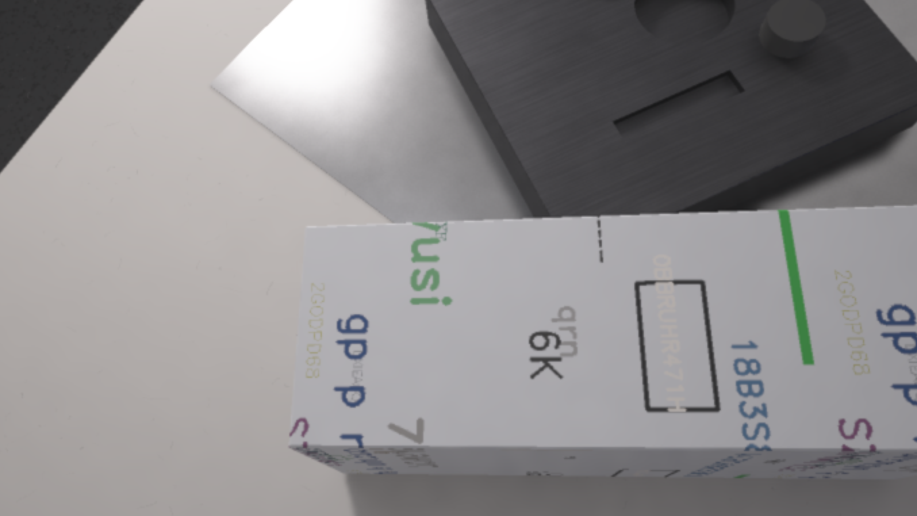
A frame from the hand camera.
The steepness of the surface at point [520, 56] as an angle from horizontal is 0 degrees.
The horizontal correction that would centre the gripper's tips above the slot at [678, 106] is 240mm.
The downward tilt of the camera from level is 67 degrees.
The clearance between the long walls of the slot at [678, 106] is 14mm.
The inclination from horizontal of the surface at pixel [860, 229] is 0 degrees.
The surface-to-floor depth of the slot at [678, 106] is 4mm.
